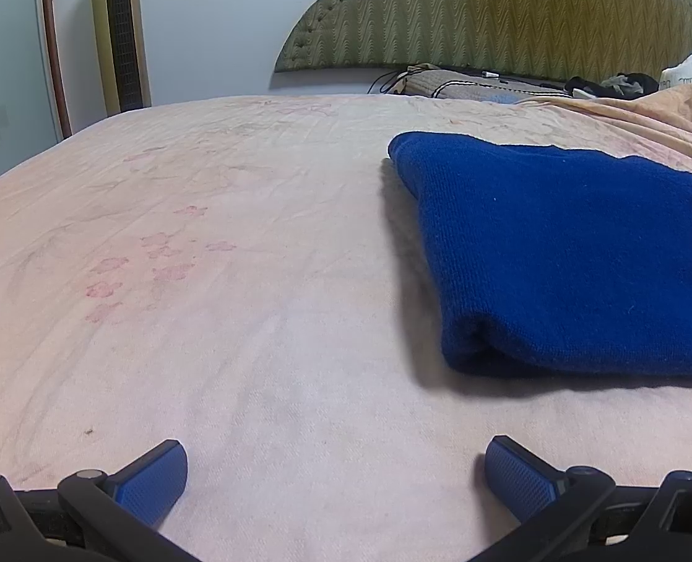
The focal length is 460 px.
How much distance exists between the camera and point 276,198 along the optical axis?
0.314 metres

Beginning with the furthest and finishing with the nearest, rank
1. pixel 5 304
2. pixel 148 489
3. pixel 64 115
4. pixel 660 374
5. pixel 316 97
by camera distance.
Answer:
pixel 64 115
pixel 316 97
pixel 5 304
pixel 660 374
pixel 148 489

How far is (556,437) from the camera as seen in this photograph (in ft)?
0.459

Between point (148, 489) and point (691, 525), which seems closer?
point (691, 525)

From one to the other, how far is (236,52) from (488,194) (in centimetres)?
132.3

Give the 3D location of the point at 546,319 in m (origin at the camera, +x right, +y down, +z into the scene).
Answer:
(0.070, 0.012, 0.151)

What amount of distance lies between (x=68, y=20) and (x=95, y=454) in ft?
5.072

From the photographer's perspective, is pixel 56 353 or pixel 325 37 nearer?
pixel 56 353

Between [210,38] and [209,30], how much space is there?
0.089ft

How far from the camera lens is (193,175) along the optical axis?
1.206ft

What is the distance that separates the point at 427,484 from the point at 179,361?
0.347 feet

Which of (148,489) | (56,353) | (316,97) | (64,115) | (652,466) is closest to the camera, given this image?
(148,489)

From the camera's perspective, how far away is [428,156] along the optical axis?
9.96 inches

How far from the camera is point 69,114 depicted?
1.268 m

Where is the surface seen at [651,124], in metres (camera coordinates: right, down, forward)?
(0.447, -0.245, 0.549)

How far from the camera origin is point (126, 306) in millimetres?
206

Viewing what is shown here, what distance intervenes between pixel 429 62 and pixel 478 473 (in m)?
1.451

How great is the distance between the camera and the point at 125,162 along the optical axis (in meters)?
0.420

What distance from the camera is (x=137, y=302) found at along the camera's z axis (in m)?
0.208

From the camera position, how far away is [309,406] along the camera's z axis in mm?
154

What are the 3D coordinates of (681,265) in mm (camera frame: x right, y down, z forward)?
(162, -12, 182)

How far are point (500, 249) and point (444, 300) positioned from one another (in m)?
0.037

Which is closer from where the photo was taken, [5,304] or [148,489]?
[148,489]
